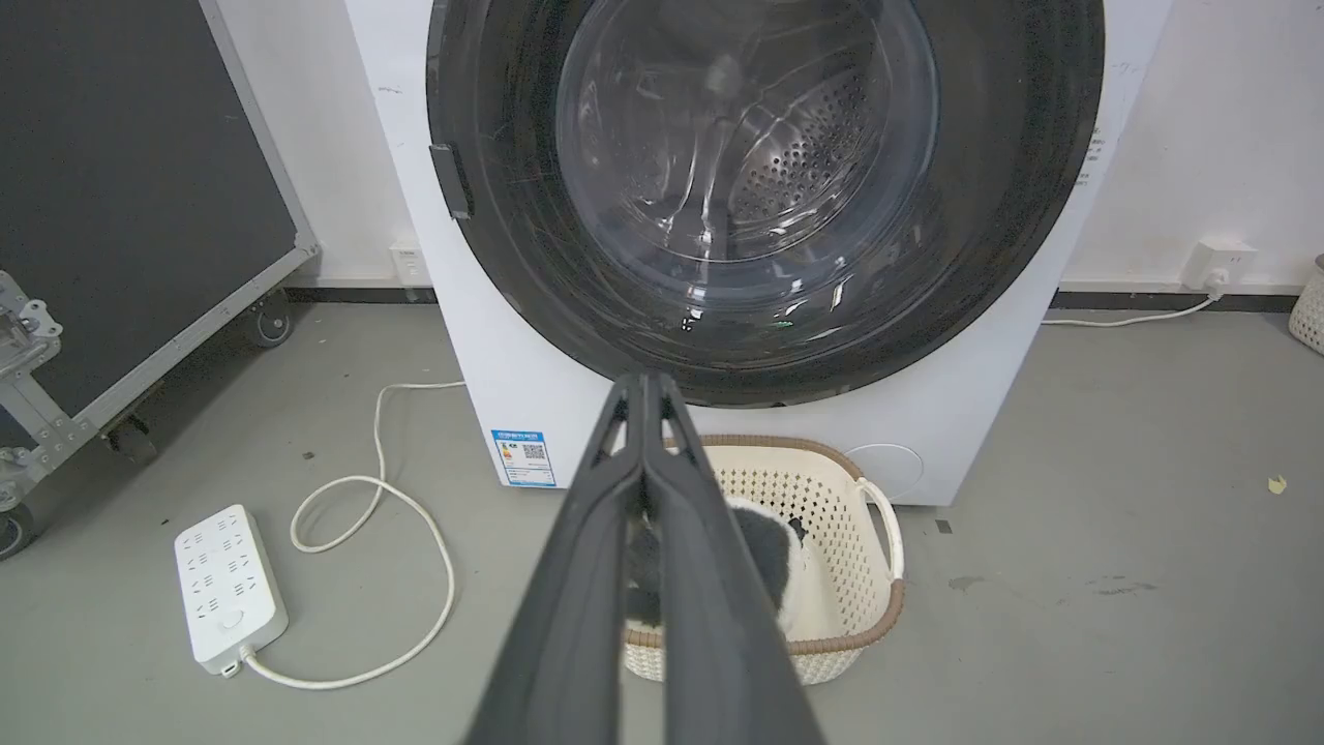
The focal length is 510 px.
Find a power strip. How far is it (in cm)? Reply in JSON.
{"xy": [236, 617], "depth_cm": 57.6}
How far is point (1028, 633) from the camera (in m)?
0.542
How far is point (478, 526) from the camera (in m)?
0.694
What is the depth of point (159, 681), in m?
0.548
